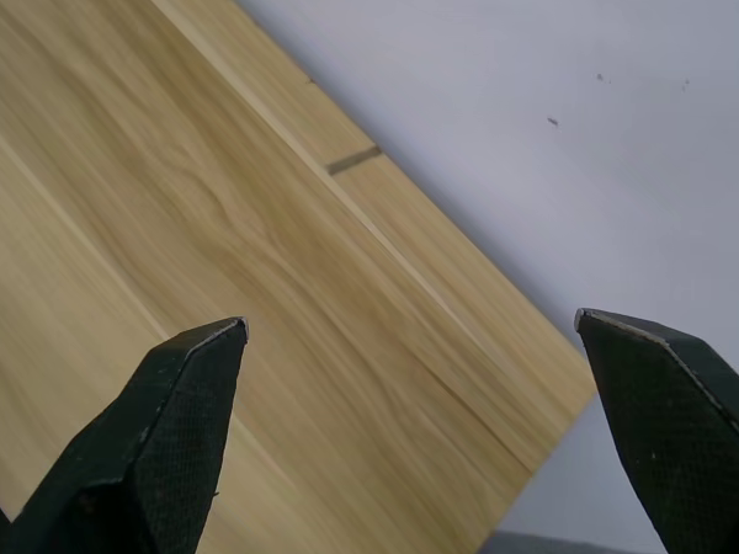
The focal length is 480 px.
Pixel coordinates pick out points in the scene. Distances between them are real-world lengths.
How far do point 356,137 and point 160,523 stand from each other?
0.31m

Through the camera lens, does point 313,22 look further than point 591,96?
Yes

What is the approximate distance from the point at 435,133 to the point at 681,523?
333 millimetres

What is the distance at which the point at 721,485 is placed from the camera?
63 mm

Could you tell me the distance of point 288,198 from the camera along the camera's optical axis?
1.043 ft

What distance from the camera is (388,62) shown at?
1.210ft

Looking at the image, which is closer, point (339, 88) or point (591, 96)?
point (591, 96)

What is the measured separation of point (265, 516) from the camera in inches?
9.88

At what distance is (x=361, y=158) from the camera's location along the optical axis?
341 millimetres

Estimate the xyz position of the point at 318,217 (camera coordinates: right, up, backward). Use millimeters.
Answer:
(-34, 39, -318)

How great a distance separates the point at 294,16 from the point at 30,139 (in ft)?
0.70

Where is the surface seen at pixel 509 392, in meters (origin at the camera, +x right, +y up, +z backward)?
(0.089, -0.073, -0.304)

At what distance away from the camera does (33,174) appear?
291mm

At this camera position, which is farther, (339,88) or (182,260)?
(339,88)

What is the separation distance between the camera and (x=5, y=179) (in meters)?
0.29

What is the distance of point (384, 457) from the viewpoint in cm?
27.4

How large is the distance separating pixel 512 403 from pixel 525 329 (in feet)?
0.17

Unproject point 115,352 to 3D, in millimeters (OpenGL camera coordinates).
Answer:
(-141, -42, -266)

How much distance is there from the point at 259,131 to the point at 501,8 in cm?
17.6

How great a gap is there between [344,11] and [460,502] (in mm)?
354

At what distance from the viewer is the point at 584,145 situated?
0.32m
